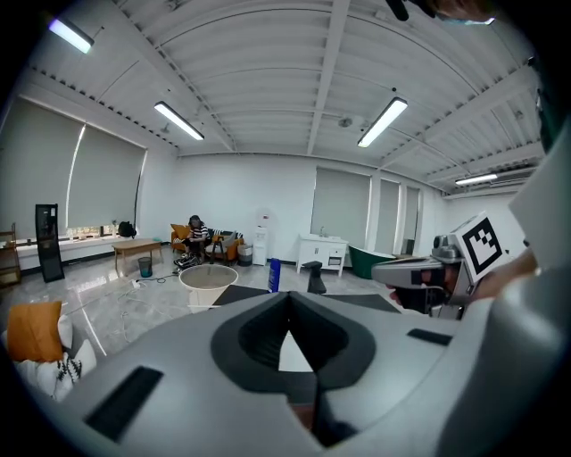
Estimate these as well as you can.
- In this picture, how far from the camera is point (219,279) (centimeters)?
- Around 150.0 centimeters
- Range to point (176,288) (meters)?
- Around 1.427 meters
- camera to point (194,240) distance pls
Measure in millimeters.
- Around 2396 millimeters
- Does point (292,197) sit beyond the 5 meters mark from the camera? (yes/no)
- No
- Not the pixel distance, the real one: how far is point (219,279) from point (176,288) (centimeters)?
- Around 70.3 centimeters
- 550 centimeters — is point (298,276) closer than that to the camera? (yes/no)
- Yes
